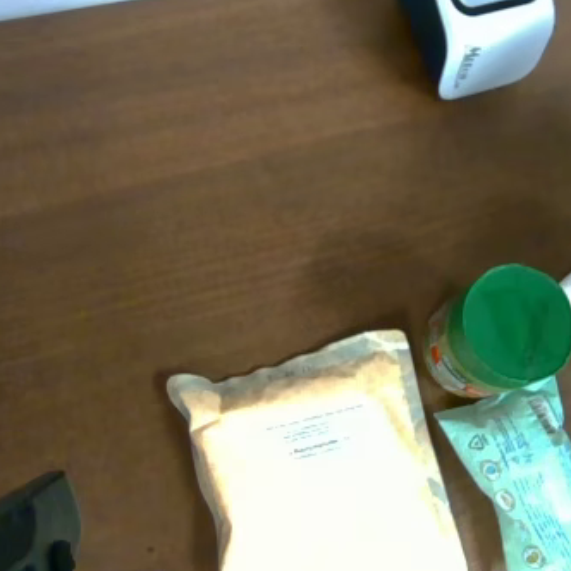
**If the arm must stay on the far side of the teal pouch from the packet located at (315, 458), which side of the teal pouch should it be on, left or right?
A) right
B) left**
A

**Would a small move of the gripper to the camera's left take it farther from the teal pouch?
A) yes
B) no**
A

